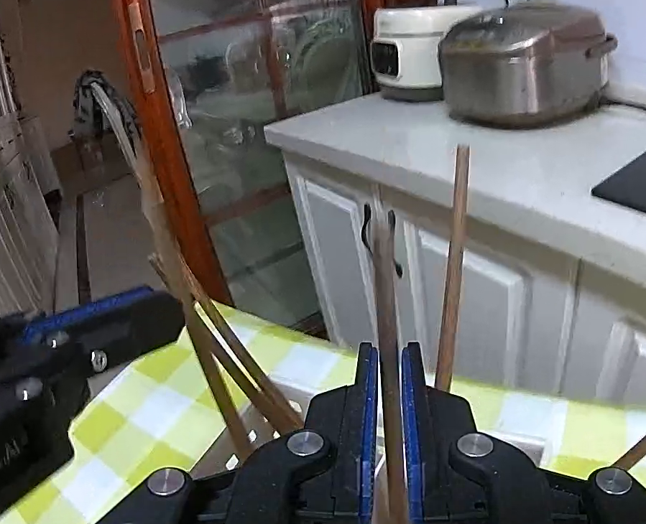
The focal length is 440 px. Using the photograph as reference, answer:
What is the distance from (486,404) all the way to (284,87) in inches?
41.38

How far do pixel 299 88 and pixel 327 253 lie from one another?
497 millimetres

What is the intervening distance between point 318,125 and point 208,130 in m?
0.339

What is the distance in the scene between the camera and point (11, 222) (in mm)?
1842

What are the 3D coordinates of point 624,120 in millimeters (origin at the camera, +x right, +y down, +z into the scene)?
(539, -260, 641)

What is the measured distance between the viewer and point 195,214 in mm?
1123

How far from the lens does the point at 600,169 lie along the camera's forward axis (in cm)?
48.9

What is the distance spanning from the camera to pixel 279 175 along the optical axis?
127.0cm

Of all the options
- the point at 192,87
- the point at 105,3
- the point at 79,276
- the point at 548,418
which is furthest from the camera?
the point at 105,3

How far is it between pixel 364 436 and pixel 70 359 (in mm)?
75

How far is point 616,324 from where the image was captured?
16.46 inches

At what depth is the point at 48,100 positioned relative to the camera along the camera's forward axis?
3.997 m

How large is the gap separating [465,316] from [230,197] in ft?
2.495

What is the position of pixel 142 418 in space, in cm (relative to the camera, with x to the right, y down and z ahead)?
(-19.3, 16.3, 42.0)

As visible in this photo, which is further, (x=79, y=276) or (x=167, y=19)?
(x=79, y=276)

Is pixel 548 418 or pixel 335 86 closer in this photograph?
pixel 548 418

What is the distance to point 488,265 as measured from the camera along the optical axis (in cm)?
58.3

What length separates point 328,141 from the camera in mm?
805

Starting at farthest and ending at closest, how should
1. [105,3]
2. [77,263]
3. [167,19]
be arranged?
[105,3] > [77,263] > [167,19]

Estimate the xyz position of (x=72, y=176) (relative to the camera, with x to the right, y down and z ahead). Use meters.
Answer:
(-2.974, -0.956, 4.565)

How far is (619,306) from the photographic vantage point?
15.95 inches

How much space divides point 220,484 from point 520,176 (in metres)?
0.533

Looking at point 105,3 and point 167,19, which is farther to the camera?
point 105,3
